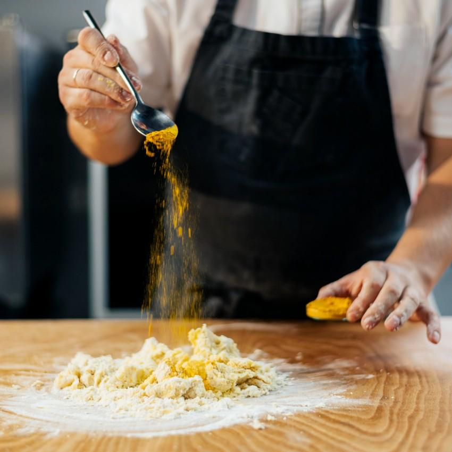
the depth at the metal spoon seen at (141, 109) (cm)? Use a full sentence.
The distance between the lens and the metal spoon seen at (141, 109) is 91.2 cm.
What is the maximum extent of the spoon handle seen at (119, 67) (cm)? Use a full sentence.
The maximum extent of the spoon handle seen at (119, 67) is roughly 10.7 cm.
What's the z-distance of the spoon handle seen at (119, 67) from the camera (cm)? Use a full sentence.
The spoon handle seen at (119, 67) appears at a camera distance of 89.7 cm.
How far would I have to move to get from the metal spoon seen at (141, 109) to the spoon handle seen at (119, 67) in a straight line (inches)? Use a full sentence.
The metal spoon seen at (141, 109) and the spoon handle seen at (119, 67) are 1.9 in apart.
